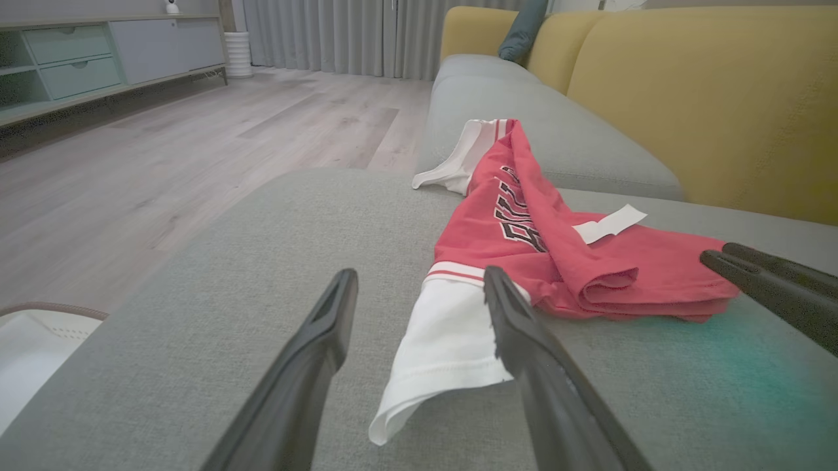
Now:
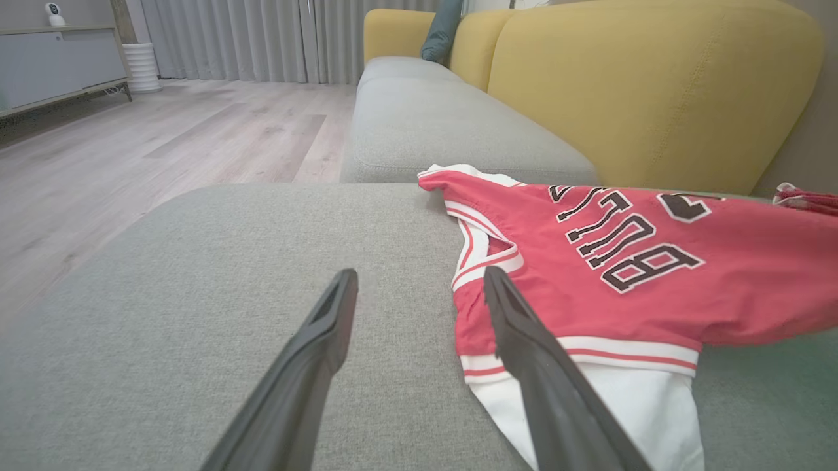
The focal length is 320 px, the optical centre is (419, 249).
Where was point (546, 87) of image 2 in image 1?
[633, 94]
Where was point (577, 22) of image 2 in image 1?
[676, 29]
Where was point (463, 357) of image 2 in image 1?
hidden
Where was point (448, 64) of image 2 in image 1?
[526, 64]
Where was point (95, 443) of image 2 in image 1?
[242, 361]
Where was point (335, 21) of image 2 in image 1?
[416, 17]
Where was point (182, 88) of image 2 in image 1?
[270, 76]
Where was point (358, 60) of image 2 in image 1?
[434, 57]
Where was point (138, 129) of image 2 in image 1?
[232, 111]
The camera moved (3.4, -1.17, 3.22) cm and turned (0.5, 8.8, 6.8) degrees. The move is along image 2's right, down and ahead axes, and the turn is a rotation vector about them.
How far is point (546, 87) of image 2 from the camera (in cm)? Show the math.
In image 1: (633, 94)
Lens distortion: small
With the camera's turn undone = (633, 94) rotated by (-0.5, -8.8, -6.8) degrees = (550, 90)
Disparity in x = 550 − 546 = 4 px, too small to triangulate
Depth ≈ 99.2 cm
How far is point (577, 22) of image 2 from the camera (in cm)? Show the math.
In image 1: (676, 29)
Lens distortion: too large to triangulate
Depth ≈ 86.4 cm
